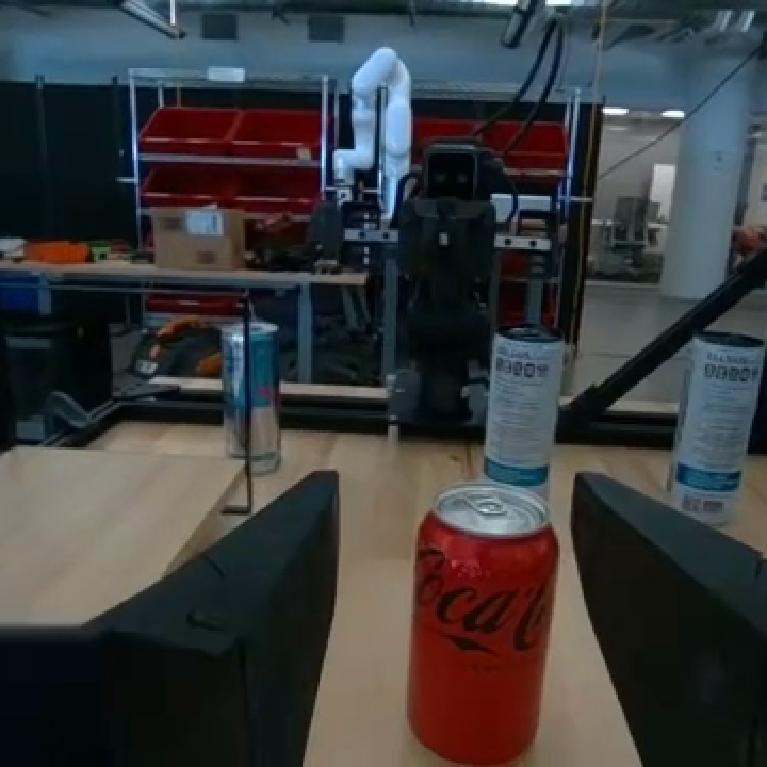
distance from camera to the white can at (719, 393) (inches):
21.4
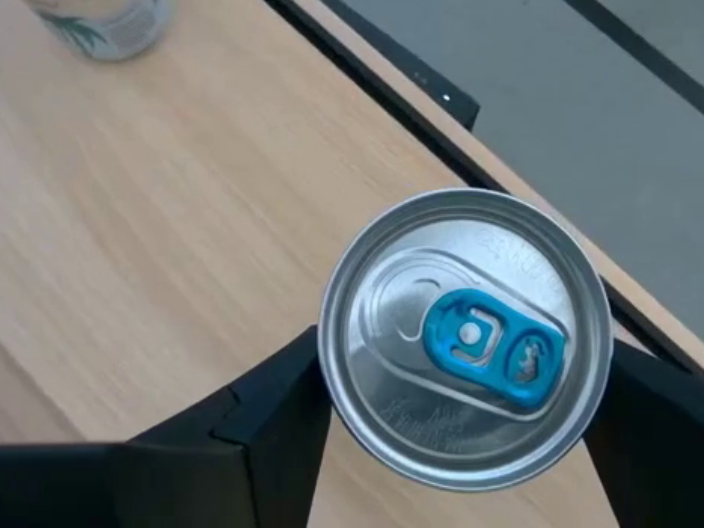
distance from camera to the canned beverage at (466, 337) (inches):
3.5
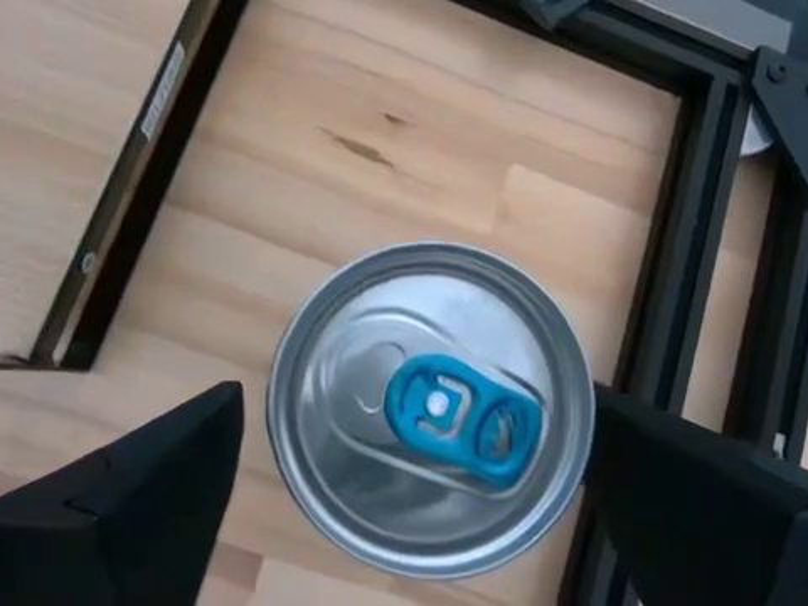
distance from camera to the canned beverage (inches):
3.4
